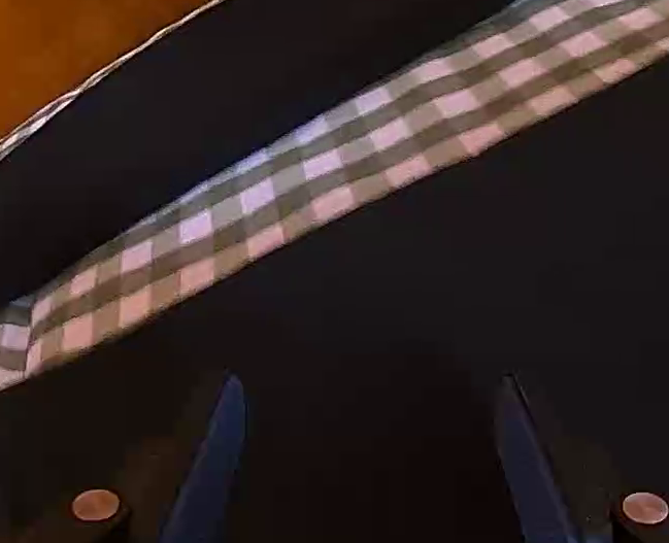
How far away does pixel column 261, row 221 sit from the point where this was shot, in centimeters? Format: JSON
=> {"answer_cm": 24}
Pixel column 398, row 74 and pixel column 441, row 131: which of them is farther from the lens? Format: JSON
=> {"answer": "pixel column 398, row 74"}
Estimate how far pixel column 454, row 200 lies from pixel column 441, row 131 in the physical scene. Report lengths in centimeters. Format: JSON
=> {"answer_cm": 6}
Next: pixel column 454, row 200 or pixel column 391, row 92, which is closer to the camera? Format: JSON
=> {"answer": "pixel column 454, row 200"}
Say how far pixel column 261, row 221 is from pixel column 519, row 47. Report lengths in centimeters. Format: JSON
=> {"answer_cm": 13}
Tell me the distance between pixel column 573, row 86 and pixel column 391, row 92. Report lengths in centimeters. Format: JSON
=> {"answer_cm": 8}
